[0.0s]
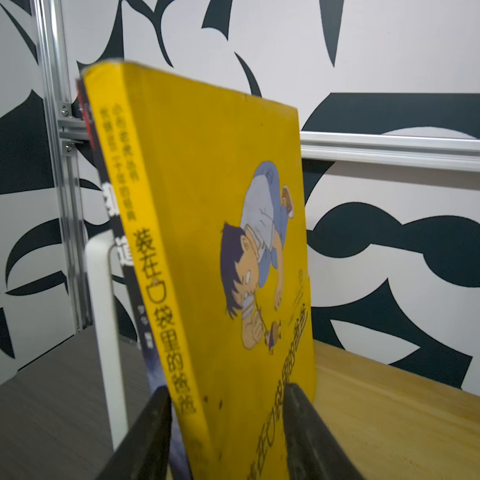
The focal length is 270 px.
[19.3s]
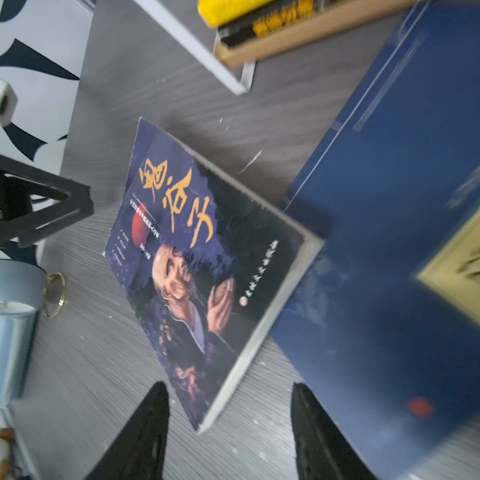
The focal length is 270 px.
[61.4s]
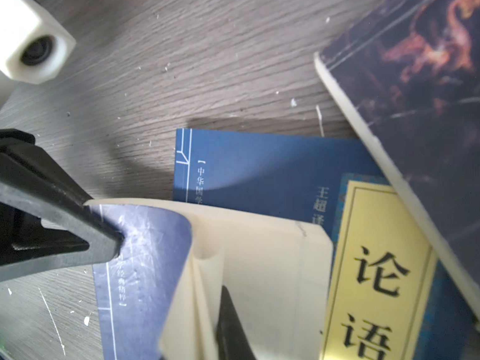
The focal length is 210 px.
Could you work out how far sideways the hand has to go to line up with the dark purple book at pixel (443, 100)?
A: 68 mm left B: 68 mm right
B
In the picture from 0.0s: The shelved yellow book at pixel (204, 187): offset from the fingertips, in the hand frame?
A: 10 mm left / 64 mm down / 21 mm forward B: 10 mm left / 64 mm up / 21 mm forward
B
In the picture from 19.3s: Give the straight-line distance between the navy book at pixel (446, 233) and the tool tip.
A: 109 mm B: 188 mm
A
